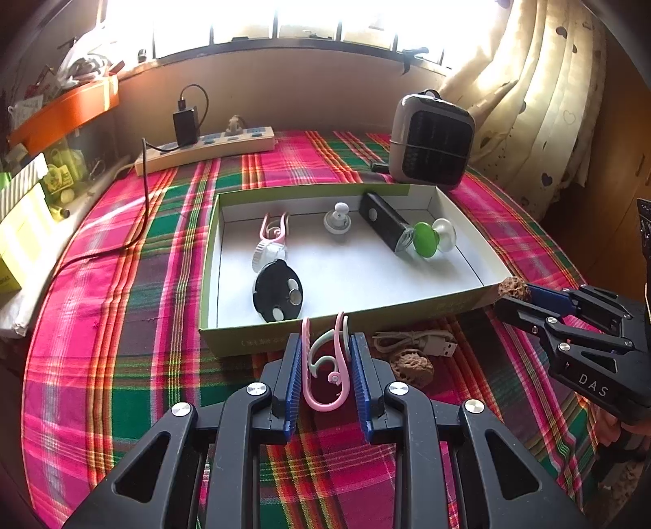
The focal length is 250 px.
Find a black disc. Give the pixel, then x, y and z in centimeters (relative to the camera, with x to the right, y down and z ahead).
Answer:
[277, 295], at (-3.0, 1.2, 15.2)

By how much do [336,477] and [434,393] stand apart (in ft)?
0.271

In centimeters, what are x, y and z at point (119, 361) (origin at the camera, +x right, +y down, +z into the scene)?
(-15.3, 6.3, 13.1)

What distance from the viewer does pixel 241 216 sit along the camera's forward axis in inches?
9.15

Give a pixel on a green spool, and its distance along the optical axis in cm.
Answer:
(431, 238), 20.9 cm

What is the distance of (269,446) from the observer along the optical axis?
116 mm

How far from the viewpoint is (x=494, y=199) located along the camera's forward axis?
0.361 meters

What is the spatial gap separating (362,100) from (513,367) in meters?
0.582

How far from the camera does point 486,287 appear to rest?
160 millimetres

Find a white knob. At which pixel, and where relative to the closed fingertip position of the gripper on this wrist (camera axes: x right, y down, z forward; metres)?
(338,218), offset (0.012, -0.087, 0.091)

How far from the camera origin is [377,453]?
0.117 meters

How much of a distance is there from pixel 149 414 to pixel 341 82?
62.8 centimetres

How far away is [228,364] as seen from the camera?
0.478ft

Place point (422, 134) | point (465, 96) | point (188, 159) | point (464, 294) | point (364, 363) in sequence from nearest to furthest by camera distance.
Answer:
point (364, 363), point (464, 294), point (422, 134), point (188, 159), point (465, 96)

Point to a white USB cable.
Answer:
[419,341]

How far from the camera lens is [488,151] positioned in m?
0.494

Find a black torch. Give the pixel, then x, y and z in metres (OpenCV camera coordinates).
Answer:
[385,226], at (0.056, -0.047, 0.227)

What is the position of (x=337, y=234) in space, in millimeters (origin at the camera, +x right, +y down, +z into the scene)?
(11, -40, 235)

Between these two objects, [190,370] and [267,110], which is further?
[267,110]

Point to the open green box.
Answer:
(285, 334)

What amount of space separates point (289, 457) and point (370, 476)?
0.153 ft

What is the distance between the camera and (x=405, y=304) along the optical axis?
145 mm
